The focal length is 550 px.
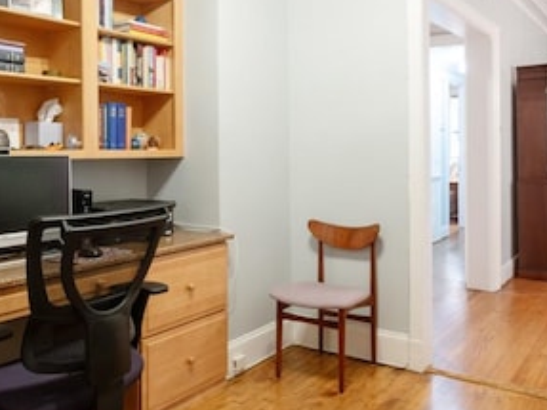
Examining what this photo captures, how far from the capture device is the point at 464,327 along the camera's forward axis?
12.4 ft

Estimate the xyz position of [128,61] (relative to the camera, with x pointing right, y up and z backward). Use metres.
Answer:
(-0.73, 0.75, -2.93)

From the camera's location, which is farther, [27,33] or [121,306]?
[27,33]

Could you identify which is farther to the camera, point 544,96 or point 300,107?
point 544,96

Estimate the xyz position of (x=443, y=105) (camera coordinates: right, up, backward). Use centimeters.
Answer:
(247, 144, -767)

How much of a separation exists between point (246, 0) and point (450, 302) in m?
2.81

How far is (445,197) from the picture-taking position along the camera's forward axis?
7852mm

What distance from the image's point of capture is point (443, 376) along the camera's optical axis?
300 centimetres

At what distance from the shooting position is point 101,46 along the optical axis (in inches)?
110

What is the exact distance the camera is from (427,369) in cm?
307

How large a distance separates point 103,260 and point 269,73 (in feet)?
5.70

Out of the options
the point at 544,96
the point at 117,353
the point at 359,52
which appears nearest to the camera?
the point at 117,353

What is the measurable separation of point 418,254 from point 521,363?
88 centimetres

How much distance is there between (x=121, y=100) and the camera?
319cm

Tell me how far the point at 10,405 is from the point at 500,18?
4590 mm

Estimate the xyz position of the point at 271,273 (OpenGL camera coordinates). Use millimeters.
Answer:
(9, -402, -3383)

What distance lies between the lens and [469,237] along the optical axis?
4.76 metres

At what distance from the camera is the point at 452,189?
869 centimetres

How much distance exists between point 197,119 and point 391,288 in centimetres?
145

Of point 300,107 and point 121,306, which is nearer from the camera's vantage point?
point 121,306

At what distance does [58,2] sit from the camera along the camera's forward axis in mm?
2664

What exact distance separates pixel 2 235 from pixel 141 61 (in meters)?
1.13

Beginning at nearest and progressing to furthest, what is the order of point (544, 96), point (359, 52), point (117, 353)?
point (117, 353) < point (359, 52) < point (544, 96)
